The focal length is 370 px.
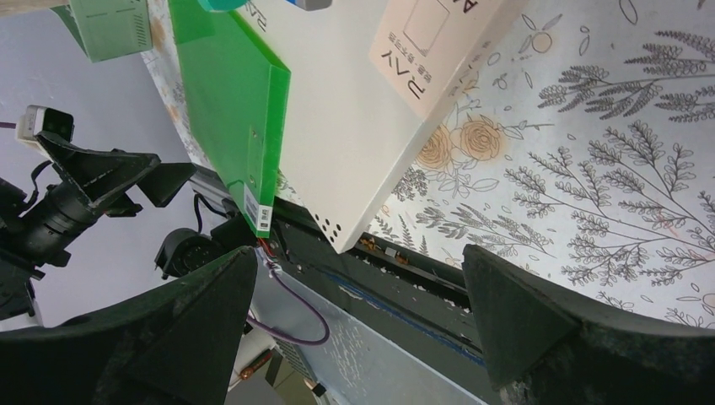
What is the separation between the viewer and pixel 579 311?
3.07 inches

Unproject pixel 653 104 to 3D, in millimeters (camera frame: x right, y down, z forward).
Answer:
(124, -43, 153)

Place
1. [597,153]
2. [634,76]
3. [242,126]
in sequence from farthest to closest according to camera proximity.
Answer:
[242,126]
[597,153]
[634,76]

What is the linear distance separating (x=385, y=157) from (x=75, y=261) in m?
0.755

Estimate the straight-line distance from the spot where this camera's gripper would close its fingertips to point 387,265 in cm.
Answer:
24.5

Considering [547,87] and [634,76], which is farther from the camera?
[547,87]

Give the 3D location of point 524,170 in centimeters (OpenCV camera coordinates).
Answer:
(9.5, -2.1, 21.1)

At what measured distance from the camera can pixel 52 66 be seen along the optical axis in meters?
0.632

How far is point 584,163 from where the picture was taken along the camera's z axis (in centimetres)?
18.5

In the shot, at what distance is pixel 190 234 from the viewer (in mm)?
544

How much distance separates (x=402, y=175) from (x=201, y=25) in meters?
0.302

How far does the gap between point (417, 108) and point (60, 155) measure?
0.389 metres

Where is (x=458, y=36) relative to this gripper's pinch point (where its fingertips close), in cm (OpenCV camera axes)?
(4.9, -10.3, 3.1)

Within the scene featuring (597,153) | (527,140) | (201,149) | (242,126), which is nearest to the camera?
(597,153)

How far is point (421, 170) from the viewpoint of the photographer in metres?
0.273

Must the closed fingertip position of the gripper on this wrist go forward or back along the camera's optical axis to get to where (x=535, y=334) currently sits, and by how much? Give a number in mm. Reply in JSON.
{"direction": "back", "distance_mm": 62}

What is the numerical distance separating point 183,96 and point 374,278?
43.1 cm

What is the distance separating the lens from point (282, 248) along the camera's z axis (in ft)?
1.841

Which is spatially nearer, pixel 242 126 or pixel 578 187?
pixel 578 187

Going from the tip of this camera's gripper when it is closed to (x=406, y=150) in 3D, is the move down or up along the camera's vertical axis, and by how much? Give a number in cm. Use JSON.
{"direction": "up", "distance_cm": 5.6}

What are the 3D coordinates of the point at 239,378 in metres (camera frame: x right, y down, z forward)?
(-0.314, 0.445, 0.939)

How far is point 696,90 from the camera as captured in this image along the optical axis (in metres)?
0.141

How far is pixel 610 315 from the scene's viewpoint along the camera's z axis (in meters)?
0.076

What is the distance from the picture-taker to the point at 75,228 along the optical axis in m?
0.432

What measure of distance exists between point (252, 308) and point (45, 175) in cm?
56.9

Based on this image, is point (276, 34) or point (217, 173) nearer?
point (276, 34)

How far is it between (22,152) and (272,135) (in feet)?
1.823
